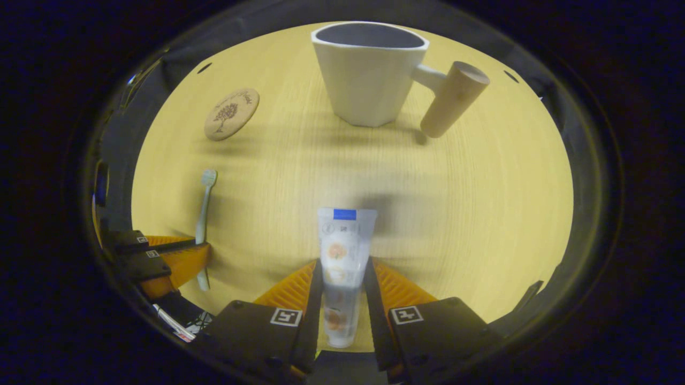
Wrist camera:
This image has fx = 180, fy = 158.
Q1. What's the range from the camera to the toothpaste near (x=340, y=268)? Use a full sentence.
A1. The toothpaste near (x=340, y=268) appears at a camera distance of 12.1 centimetres.

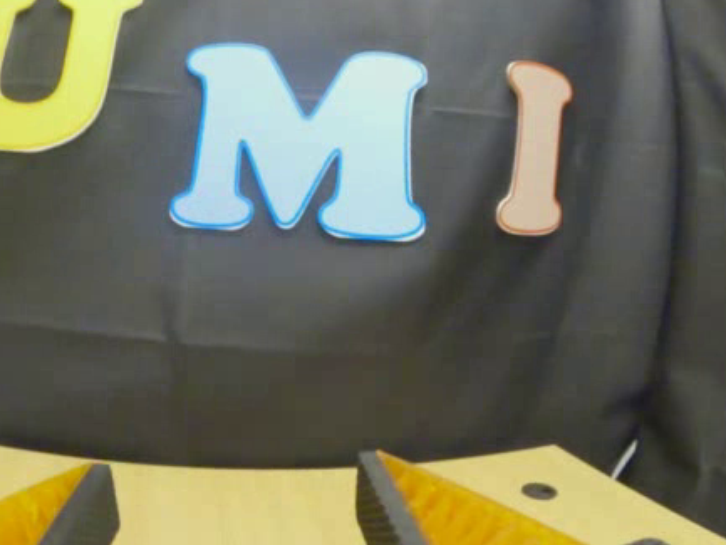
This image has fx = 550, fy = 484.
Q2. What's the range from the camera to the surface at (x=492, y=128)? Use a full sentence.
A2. The surface at (x=492, y=128) appears at a camera distance of 96.5 centimetres.

